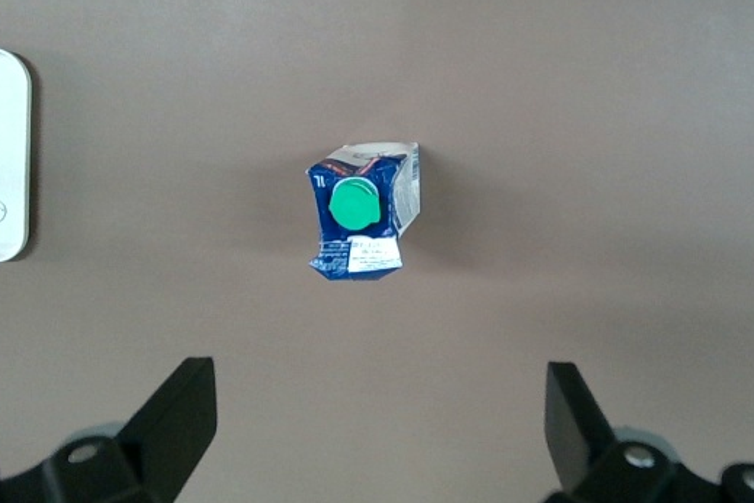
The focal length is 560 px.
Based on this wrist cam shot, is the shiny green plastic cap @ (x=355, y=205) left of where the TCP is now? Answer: yes
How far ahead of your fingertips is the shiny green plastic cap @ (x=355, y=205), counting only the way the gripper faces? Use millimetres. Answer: 203 millimetres
